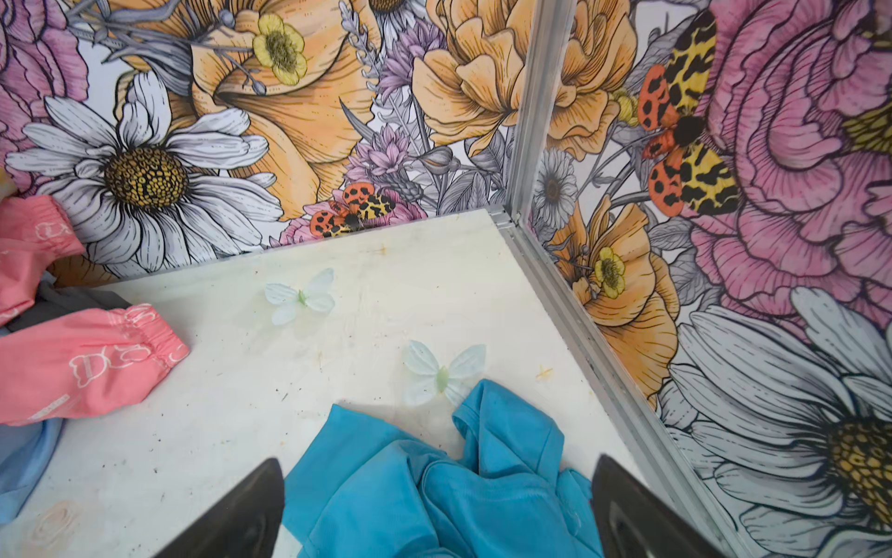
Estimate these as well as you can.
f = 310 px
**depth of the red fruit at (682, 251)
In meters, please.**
I don't see any red fruit in this image.

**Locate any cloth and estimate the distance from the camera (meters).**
(435, 498), 0.260 metres

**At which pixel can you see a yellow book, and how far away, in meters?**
I can't spot any yellow book.

